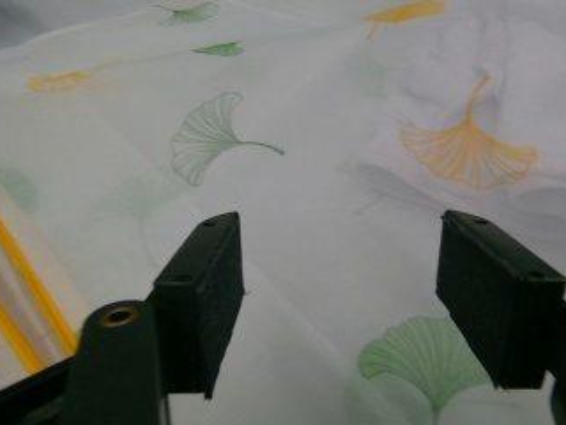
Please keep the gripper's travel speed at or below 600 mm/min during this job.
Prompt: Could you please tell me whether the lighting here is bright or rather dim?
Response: Rather dim and muted

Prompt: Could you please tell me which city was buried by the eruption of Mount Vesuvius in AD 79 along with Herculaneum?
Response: Pompeii was buried along with Herculaneum.

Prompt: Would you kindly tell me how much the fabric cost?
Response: The photo can't tell me that

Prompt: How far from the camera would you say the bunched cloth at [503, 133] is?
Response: The camera is 163 mm from the bunched cloth at [503, 133].

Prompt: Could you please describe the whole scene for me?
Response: Two dark gripper fingers are held open over a pale, leaf-patterned fabric. The pattern shows fan-shaped leaves in green and yellow, and the material is folded at the right. Something with yellow stripes is partly visible at the left edge.

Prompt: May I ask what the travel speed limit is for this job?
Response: 600 mm/min

